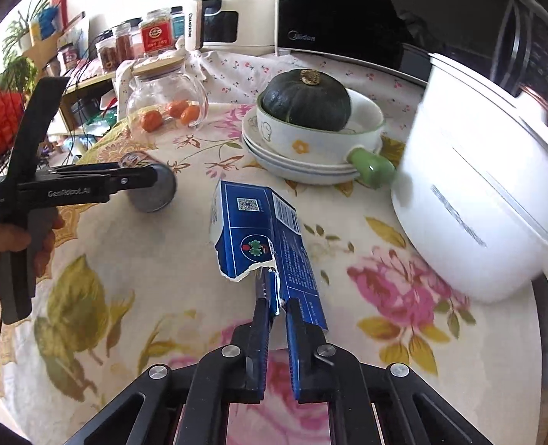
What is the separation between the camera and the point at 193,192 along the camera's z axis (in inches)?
10.12

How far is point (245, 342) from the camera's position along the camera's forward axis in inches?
3.02

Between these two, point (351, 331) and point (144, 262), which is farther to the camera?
point (144, 262)

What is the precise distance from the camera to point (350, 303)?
17.7 centimetres

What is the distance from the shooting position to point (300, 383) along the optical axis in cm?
5.9

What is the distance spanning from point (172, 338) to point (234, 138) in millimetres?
278

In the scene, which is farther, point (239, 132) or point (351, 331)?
point (239, 132)

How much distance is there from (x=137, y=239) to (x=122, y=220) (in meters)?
0.042

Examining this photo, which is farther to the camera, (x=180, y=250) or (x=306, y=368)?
(x=180, y=250)

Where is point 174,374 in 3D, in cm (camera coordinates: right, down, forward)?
(-3.3, 4.9, 6.2)

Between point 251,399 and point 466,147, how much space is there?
0.193 metres

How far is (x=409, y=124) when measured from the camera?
332 mm

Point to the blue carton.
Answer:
(265, 236)

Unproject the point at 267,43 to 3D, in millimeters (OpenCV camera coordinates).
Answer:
(-15, -376, 390)

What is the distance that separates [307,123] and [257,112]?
5.9 cm

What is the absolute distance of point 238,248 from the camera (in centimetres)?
12.4

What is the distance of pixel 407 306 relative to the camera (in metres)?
0.175

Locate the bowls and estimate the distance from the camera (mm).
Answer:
(315,155), 225 mm

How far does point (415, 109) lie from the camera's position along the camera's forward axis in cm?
30.8
